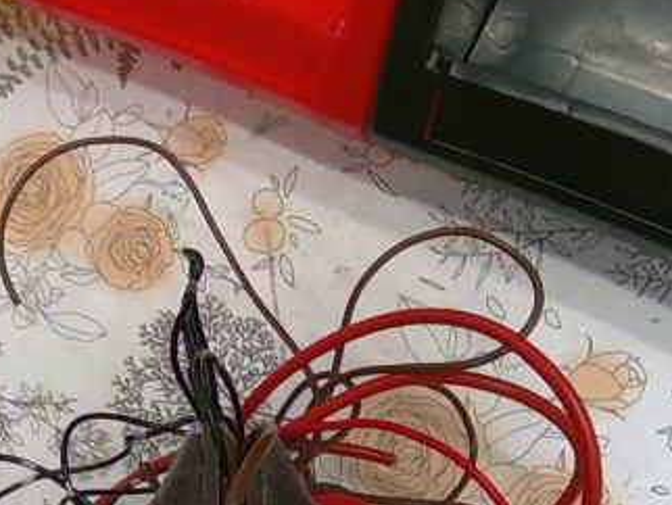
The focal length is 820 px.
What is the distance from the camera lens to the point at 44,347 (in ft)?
0.826

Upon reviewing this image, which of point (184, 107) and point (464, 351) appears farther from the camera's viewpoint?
point (184, 107)

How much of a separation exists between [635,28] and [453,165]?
2.93 inches

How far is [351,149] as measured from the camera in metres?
0.254

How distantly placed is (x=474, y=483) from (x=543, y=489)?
0.060ft

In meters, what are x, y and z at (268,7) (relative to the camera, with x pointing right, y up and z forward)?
(-0.018, 0.062, 0.216)

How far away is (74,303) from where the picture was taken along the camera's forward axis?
0.254 metres

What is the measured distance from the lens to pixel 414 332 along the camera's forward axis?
237 mm

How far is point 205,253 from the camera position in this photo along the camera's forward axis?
0.827 feet

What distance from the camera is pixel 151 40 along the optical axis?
0.238 metres

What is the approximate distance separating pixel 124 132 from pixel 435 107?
10.7 centimetres

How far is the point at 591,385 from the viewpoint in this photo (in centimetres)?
22.8

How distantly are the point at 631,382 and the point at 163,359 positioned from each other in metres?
0.133

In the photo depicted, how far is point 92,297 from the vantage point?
0.253 metres

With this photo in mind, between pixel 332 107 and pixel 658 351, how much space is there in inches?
4.29

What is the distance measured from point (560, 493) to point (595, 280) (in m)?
0.059

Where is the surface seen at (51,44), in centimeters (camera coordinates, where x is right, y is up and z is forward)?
(-9.6, 7.0, 27.7)

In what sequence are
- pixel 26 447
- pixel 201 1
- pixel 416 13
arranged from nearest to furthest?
pixel 416 13 → pixel 201 1 → pixel 26 447

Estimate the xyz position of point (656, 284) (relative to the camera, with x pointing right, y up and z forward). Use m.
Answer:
(0.086, -0.009, 0.233)

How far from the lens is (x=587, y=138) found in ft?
0.665

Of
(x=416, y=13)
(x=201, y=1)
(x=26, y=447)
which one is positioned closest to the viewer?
(x=416, y=13)

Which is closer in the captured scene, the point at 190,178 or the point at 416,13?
the point at 416,13

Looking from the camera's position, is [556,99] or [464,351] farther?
[464,351]
